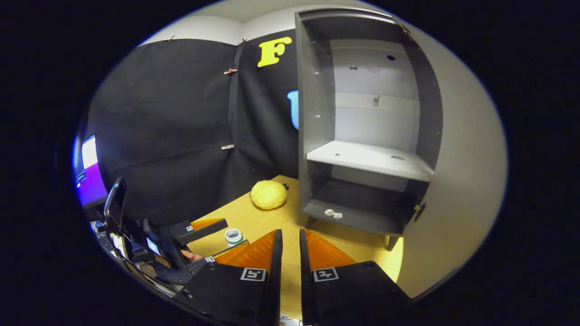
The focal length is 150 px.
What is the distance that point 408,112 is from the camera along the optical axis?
1.214 ft

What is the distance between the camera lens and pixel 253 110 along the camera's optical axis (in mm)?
852

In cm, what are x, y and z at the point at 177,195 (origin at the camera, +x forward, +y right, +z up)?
(68.9, -70.4, -20.6)

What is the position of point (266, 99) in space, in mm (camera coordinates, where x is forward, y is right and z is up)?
(822, -157, 479)

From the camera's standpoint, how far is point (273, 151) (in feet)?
2.880

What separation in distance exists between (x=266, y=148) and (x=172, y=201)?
731mm

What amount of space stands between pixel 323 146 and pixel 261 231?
389mm

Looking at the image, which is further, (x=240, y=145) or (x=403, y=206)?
(x=240, y=145)

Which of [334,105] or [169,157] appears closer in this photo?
[334,105]

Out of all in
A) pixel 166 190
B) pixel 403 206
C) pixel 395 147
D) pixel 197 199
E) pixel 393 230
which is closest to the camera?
pixel 393 230

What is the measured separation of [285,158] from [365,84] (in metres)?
0.623

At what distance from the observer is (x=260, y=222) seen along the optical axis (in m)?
0.501

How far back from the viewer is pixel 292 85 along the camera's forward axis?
2.324ft

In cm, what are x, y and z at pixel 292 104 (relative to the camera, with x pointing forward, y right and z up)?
(74.2, 1.1, 38.9)

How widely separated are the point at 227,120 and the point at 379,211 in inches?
41.82

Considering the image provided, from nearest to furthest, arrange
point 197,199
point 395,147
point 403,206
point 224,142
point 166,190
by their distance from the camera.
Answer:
point 403,206
point 395,147
point 166,190
point 197,199
point 224,142

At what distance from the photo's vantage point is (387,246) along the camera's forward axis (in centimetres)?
33.5

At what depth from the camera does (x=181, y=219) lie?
0.706 meters

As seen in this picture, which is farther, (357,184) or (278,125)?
(278,125)

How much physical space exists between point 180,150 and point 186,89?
457 millimetres

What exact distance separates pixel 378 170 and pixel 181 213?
3.472ft

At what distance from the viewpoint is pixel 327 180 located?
1.883 ft

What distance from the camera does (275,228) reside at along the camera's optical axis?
47.4cm
